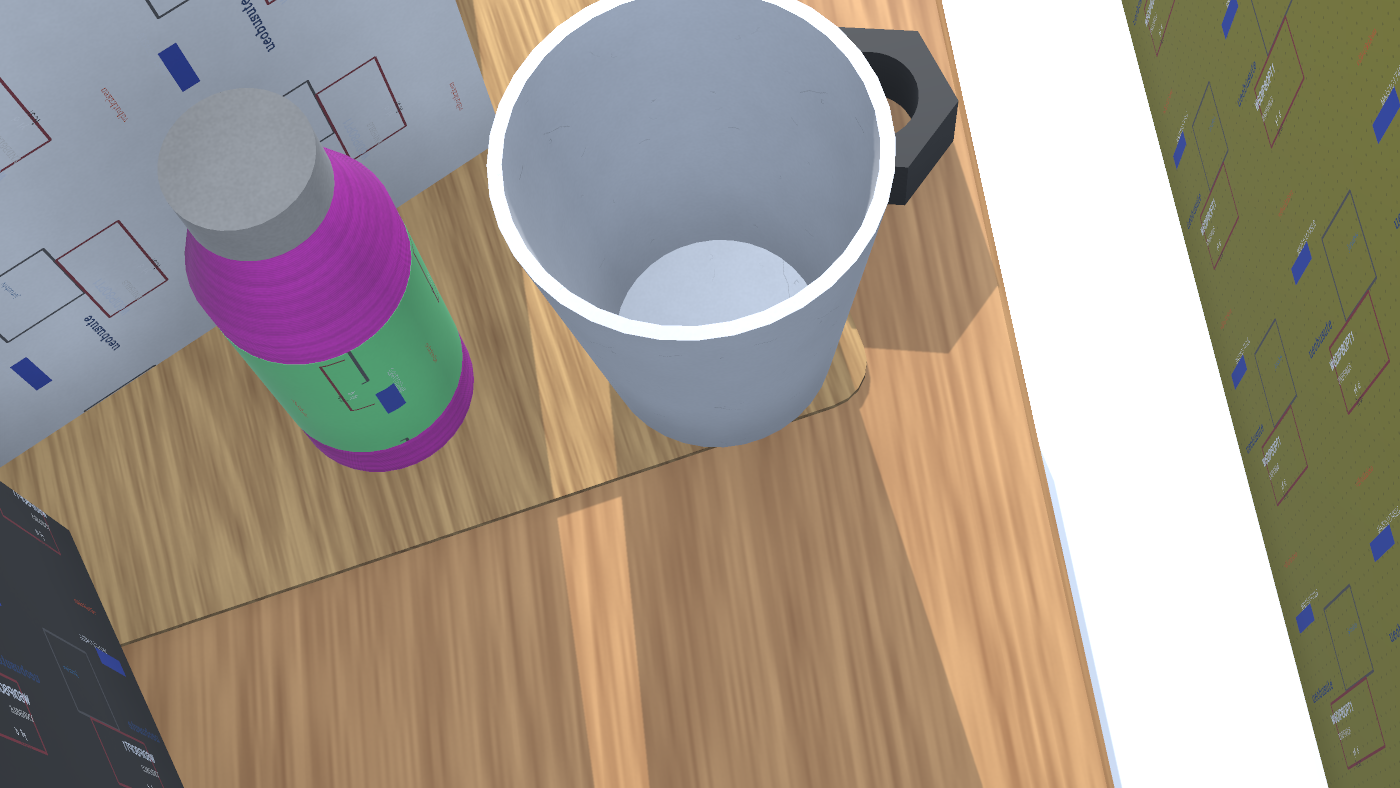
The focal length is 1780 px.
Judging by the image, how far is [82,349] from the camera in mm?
421

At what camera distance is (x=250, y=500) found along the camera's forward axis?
1.417ft

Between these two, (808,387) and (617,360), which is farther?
(808,387)

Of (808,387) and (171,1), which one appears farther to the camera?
(808,387)

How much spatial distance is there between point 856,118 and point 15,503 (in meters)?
0.205

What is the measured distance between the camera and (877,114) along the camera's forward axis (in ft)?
1.147

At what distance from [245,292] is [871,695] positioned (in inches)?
6.55

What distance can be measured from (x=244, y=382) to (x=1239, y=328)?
0.788m

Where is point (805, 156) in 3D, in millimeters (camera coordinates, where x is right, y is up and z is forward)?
(24, 53, 397)

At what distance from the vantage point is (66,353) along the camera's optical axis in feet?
1.372

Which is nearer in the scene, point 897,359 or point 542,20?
point 897,359

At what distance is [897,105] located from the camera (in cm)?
46.1

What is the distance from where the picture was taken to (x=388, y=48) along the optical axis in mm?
402

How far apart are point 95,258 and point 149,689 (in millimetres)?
102

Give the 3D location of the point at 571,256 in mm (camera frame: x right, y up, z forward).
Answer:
(-29, 31, 399)

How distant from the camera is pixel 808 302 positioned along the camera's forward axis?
0.336 metres

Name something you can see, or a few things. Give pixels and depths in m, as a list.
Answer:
- bottle [315, 281]: 0.347 m

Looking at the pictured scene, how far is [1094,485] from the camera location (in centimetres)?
113.2
